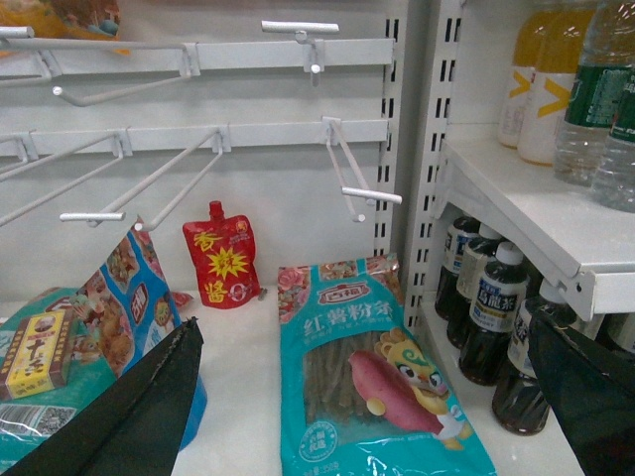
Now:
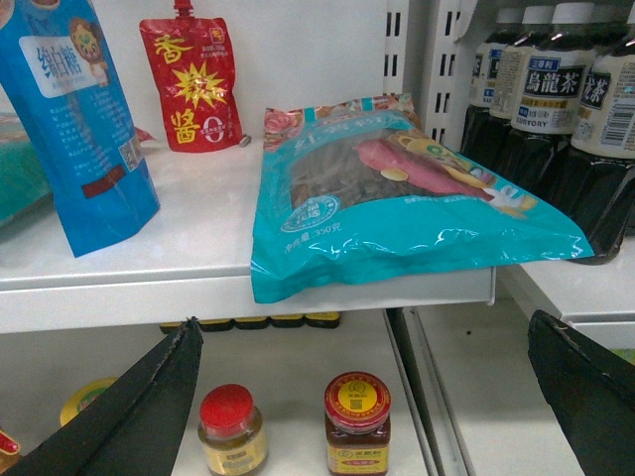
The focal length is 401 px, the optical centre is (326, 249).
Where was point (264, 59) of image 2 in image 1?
[278, 232]
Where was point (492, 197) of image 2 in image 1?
[442, 427]
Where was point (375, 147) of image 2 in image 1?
[364, 365]
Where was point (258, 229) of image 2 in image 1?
[283, 449]
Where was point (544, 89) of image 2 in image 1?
[490, 304]
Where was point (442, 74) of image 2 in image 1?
[421, 236]
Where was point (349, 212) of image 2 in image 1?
[345, 450]
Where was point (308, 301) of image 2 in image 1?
out of view
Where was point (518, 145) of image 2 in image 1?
[474, 330]
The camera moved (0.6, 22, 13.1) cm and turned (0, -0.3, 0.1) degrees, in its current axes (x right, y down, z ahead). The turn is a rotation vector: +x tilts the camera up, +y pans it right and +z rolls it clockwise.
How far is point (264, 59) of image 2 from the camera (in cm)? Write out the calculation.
Match in image 1: (278, 232)
Lens distortion: small
With the camera's turn undone = (278, 232) rotated by (0, 0.3, -0.1) degrees = (280, 232)
Shift in y = 232 - 59 = 173 px
Pixels from centre = 232 - 249 = -17 px
Depth = (focal length · move down - pixels from centre · move ahead) / shift = (401 · 22 - (-17) · 13.1) / 173 = (8822 - (-222.7)) / 173 = 9044.7 / 173 = 52.3 cm
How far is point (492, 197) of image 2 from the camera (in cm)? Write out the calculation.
Match in image 1: (442, 427)
Lens distortion: small
With the camera's turn undone = (442, 427) rotated by (0, 0.3, -0.1) degrees = (445, 427)
Shift in y = 427 - 197 = 230 px
Pixels from centre = 427 - 249 = 178 px
Depth = (focal length · move down - pixels from centre · move ahead) / shift = (401 · 22 - 178 · 13.1) / 230 = (8822 - 2331.8) / 230 = 6490.2 / 230 = 28.2 cm
